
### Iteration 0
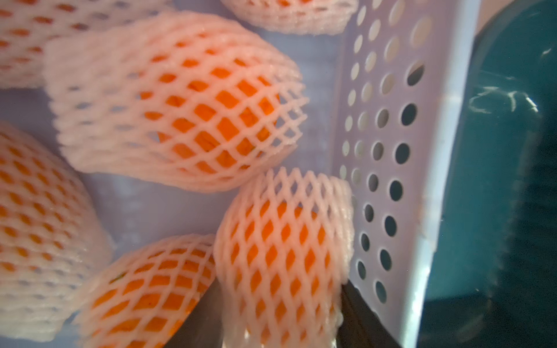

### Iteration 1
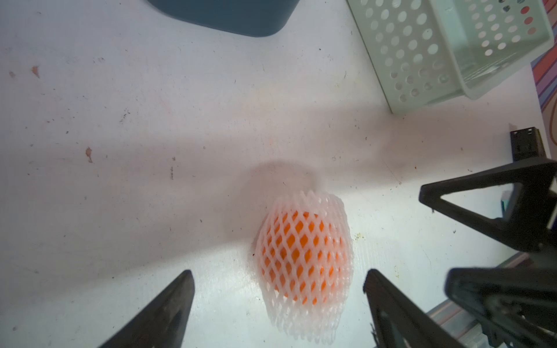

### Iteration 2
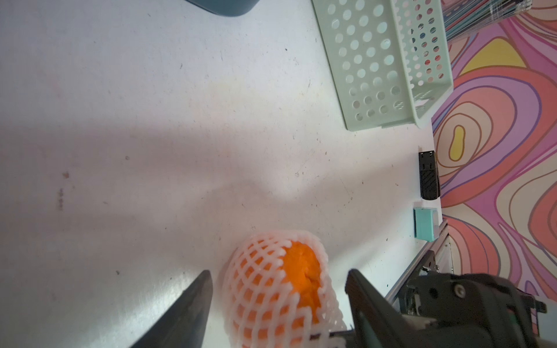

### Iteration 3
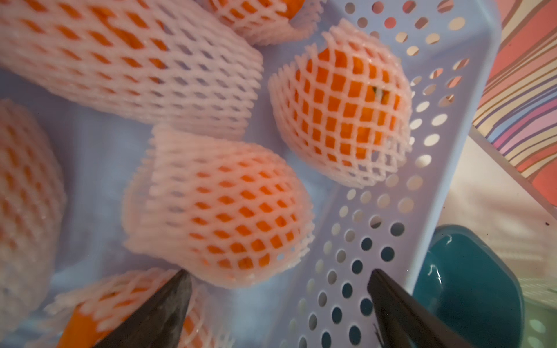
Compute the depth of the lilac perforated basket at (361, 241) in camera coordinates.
130 mm, roughly.

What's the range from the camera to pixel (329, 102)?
98 mm from the camera.

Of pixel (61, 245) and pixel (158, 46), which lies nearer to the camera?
Pixel (158, 46) is closer to the camera.

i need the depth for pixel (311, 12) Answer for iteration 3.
About 128 mm from the camera.

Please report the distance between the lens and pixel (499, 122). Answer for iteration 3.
About 267 mm.

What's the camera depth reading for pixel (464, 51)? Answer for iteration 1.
Roughly 334 mm from the viewpoint.

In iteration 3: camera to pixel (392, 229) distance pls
119 mm or so.

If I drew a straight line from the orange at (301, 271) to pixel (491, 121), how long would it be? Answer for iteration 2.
Around 680 mm, point to point.

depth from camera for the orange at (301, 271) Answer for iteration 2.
It's roughly 113 mm from the lens.

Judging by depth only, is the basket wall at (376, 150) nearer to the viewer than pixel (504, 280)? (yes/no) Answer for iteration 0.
yes

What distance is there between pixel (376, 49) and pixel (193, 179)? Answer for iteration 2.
Roughly 207 mm.

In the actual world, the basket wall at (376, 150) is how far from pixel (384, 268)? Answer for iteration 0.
Around 51 mm.

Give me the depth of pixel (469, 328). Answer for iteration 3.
Looks like 194 mm.

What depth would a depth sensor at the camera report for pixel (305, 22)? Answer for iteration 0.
Approximately 94 mm.

